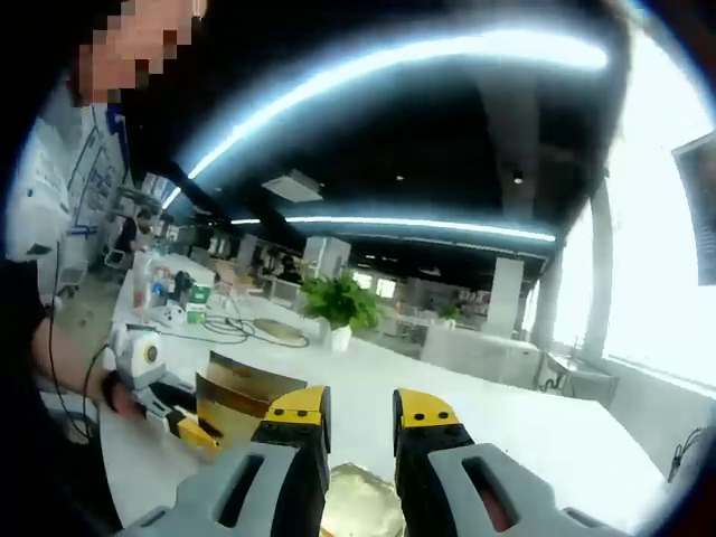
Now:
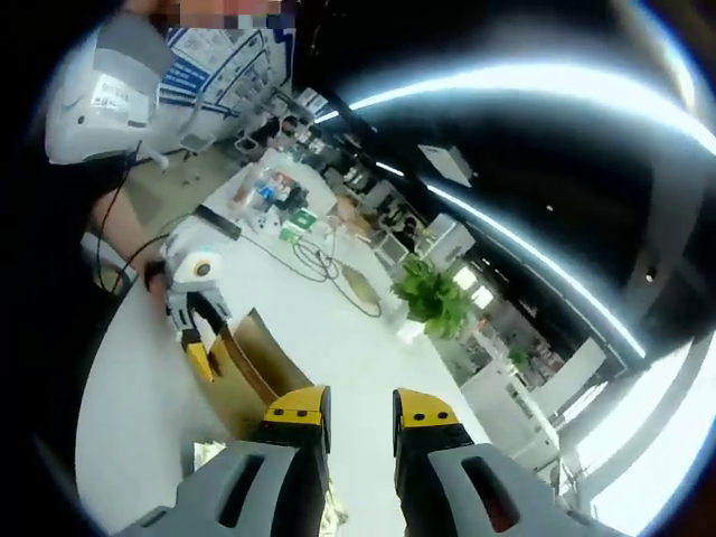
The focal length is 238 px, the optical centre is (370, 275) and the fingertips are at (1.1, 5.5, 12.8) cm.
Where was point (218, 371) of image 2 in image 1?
[217, 432]
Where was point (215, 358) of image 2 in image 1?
[207, 422]
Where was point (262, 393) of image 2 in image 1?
[257, 411]
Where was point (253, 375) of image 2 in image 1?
[243, 400]
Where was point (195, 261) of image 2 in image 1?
[142, 344]
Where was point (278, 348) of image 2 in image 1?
[250, 370]
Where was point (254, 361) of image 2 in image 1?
[239, 388]
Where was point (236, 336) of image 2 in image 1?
[212, 379]
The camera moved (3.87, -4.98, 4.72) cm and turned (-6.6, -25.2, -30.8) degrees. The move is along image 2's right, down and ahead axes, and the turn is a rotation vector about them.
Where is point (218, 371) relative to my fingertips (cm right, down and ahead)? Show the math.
Match in image 1: (217, 432)
Lens distortion: too large to triangulate
Depth by eye ≈ 22.1 cm
Right of the camera ≈ -17.9 cm
Down from the camera ≈ 11.4 cm
From the fingertips = (right, down, depth) - fingertips = (-17.9, 11.4, 22.1) - (1.1, 5.5, 12.8) = (-19.0, 5.9, 9.3) cm
Between the fingers? no
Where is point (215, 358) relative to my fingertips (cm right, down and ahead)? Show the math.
Match in image 1: (207, 422)
Lens distortion: too large to triangulate
Depth by eye ≈ 22.1 cm
Right of the camera ≈ -18.1 cm
Down from the camera ≈ 9.7 cm
From the fingertips = (right, down, depth) - fingertips = (-18.1, 9.7, 22.1) - (1.1, 5.5, 12.8) = (-19.2, 4.2, 9.3) cm
Between the fingers? no
